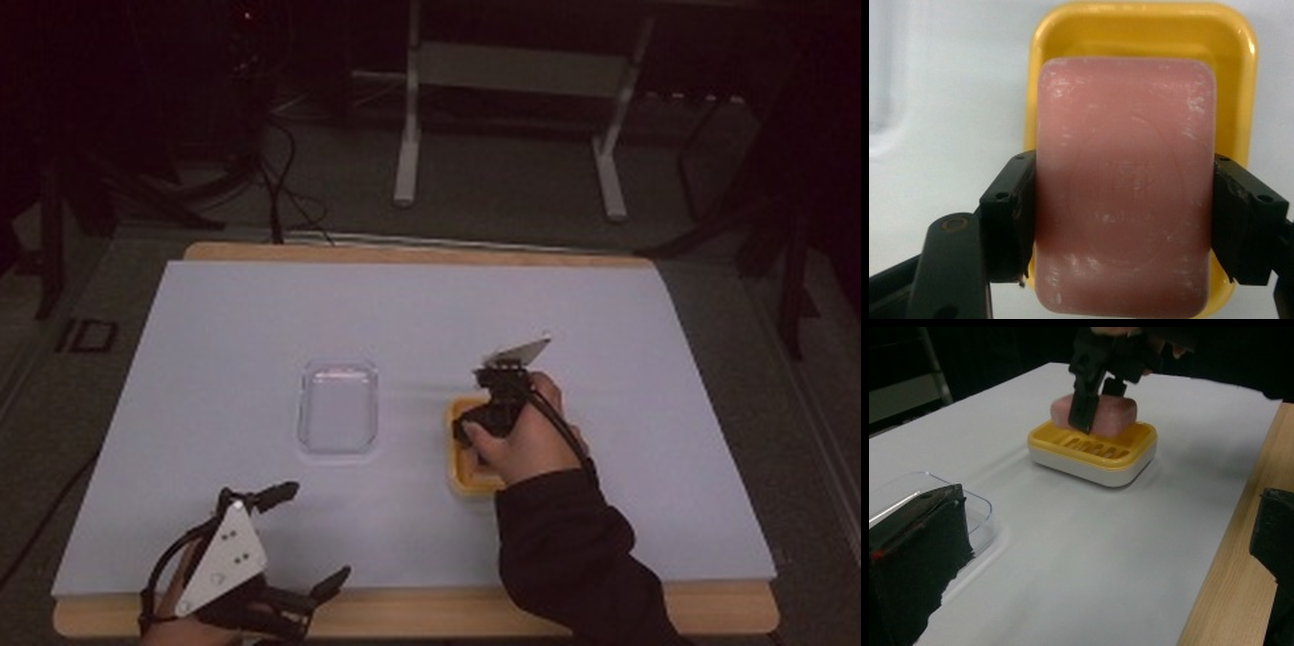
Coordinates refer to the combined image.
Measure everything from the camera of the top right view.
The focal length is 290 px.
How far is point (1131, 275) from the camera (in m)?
0.075
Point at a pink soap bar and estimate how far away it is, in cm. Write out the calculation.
Pixel: (1126, 187)
Edges: (1036, 184), (1211, 190)
Size in pixels = sqrt((1211 - 1036)^2 + (190 - 184)^2) = 175 px
True size ≈ 4.6 cm
Distance from the camera = focal length * true size / size in pixels = 290 * 4.6 / 175 = 7.6 cm
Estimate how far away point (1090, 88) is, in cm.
7.6
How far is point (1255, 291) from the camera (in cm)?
15.0
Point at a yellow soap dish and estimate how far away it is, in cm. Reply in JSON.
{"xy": [1140, 33], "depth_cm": 12.6}
